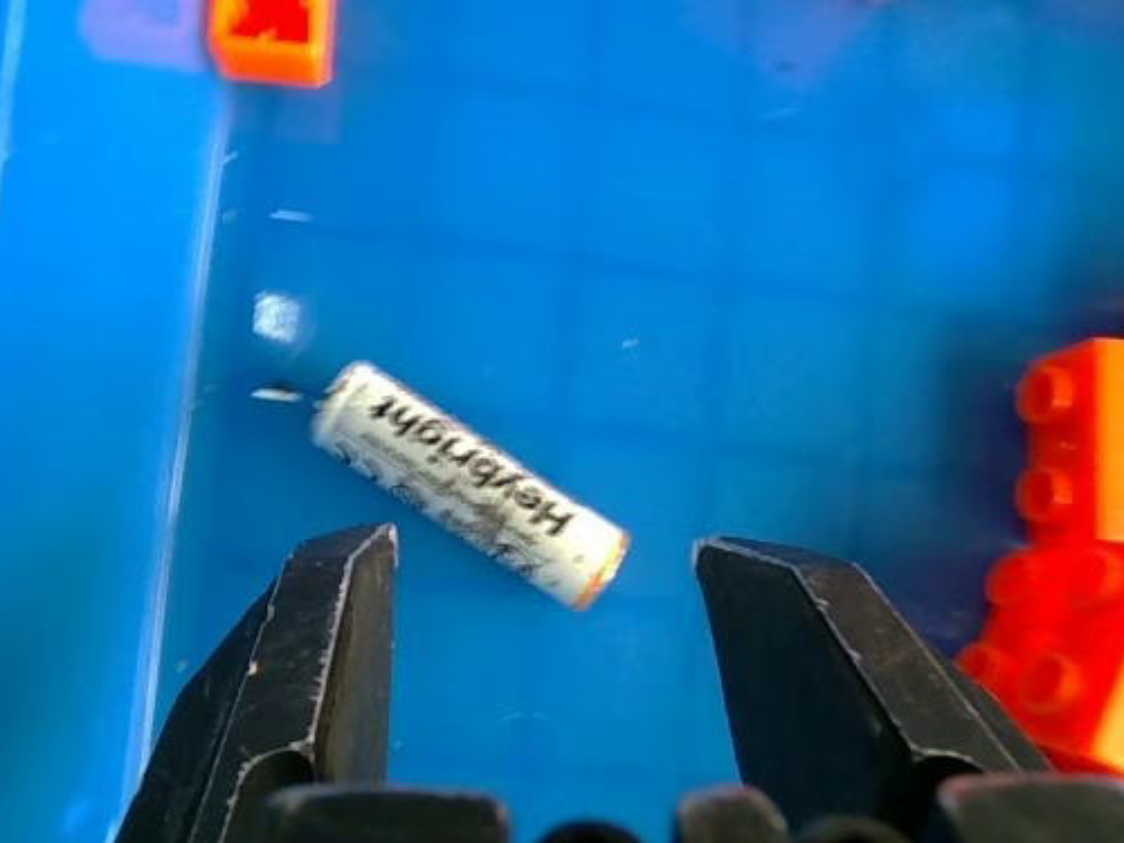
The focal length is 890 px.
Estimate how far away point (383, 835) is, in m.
0.06
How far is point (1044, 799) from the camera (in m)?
0.06
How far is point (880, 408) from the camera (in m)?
0.16
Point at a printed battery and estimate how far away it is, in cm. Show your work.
Location: (468, 479)
Edges: (323, 391), (612, 578)
Size in the image = √((612 − 323)² + (578 − 391)²) = 344 px
Real size ≈ 5.2 cm
Distance = focal length × real size / size in the image = 890 × 5.2 / 344 = 13.5 cm
